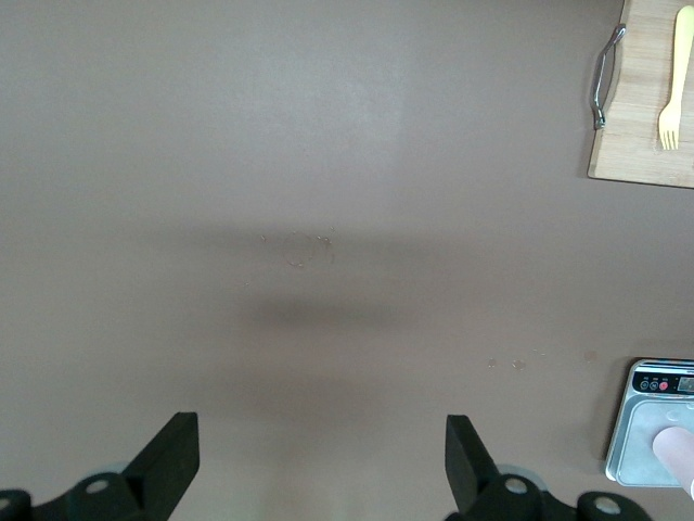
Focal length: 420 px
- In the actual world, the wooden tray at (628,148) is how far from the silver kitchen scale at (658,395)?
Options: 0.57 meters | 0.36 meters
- 0.36 meters
